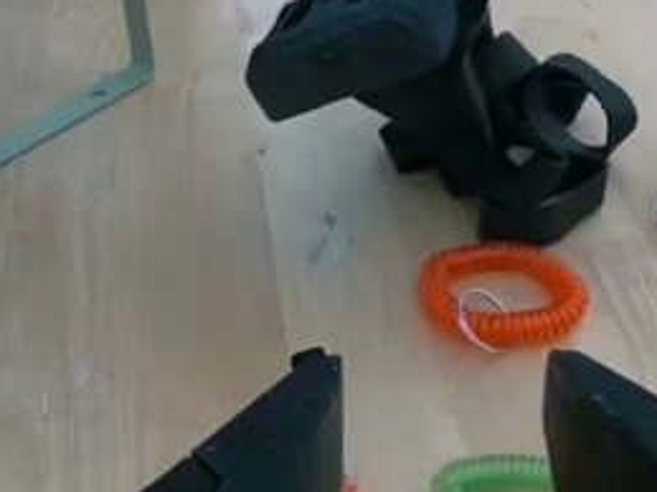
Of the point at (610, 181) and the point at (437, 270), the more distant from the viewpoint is the point at (610, 181).
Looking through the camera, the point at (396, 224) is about 30.9 centimeters away.
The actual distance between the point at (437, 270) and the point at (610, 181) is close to 9.6 centimeters.
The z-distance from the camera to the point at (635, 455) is 7.5 centimeters.
